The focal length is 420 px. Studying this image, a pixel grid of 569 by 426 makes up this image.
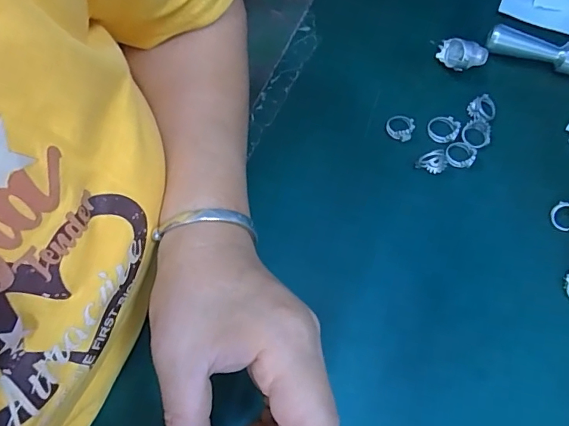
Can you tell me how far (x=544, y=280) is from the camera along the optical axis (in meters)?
0.284

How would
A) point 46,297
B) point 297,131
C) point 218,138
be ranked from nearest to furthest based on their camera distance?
point 46,297 → point 218,138 → point 297,131

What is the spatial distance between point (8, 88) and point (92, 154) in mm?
42

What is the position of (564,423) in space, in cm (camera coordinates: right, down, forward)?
(17.3, 13.1, 25.3)

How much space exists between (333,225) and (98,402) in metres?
0.185

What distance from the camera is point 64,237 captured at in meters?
0.171

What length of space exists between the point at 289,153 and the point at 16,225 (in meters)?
0.207

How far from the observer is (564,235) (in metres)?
0.293

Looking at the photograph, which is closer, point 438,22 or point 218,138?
point 218,138

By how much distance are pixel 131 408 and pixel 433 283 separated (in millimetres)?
209

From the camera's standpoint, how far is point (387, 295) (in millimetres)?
282

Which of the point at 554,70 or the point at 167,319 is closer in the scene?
the point at 167,319

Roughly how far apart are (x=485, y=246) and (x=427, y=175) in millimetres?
66

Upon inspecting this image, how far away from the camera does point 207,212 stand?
0.675ft

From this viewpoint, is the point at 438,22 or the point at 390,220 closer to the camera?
the point at 390,220

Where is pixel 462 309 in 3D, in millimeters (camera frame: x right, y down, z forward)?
(120, 65, 278)

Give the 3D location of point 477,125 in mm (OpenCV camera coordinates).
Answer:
(150, -68, 321)

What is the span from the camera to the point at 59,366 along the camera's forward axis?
0.627 feet

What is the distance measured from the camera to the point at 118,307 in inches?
8.26

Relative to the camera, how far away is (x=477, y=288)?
0.930 feet

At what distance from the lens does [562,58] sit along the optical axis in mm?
332

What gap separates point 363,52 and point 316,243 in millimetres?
178

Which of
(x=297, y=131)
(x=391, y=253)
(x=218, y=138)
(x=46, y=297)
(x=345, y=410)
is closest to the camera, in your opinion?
(x=46, y=297)
